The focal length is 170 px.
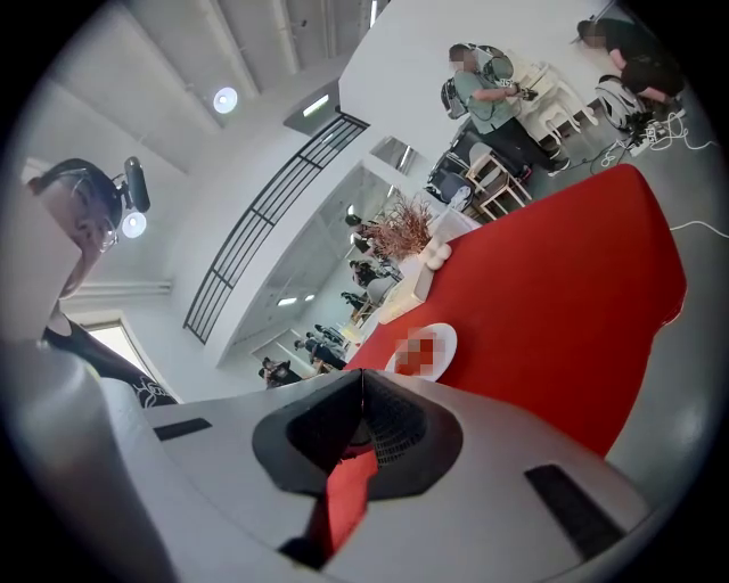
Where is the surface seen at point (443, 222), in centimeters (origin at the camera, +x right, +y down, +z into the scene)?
(70.0, -57.9, 139.4)

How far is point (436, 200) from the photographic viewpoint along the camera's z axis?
2.95 m

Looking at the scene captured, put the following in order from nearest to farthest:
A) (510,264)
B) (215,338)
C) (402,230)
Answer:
(510,264), (402,230), (215,338)

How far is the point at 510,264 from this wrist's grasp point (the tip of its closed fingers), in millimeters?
286

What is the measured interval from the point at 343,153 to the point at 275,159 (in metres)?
1.49

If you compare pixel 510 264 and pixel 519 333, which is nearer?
pixel 519 333

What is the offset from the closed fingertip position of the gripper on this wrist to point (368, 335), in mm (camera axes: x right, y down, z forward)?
(32, 255, 982)

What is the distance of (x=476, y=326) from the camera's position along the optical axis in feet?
0.74

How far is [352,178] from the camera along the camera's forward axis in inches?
142.02

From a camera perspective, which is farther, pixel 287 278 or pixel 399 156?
pixel 399 156

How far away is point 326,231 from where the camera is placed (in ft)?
13.87

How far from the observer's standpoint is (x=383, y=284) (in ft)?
7.89

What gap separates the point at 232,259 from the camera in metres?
2.90

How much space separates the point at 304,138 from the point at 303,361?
6442 millimetres

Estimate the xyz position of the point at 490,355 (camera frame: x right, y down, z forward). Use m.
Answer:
(0.150, 0.082, 0.171)

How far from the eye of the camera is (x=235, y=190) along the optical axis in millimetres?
2839

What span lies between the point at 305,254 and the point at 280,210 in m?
1.34

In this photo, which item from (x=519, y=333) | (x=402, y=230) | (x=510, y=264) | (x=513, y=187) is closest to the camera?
(x=519, y=333)

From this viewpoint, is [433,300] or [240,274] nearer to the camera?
[433,300]

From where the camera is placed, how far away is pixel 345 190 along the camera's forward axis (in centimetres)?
374.5

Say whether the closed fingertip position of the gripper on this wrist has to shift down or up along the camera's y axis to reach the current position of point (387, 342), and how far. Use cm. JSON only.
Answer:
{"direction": "down", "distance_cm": 10.7}

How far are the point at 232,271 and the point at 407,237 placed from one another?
3662 mm

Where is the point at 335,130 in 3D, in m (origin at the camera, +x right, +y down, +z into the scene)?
(-0.656, -3.549, 3.042)

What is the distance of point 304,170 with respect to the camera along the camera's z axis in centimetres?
301.7

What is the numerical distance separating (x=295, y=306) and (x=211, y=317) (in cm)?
281.1

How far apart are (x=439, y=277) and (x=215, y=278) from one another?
403.8 cm

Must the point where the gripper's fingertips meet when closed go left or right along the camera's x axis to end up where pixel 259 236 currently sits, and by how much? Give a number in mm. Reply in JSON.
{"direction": "left", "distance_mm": 2040}
